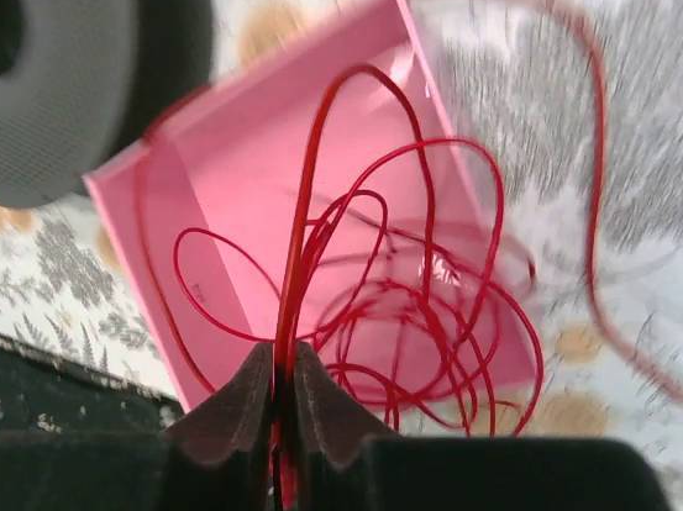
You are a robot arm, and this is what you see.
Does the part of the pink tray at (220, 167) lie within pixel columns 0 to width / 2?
yes
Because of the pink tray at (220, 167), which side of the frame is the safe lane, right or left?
right
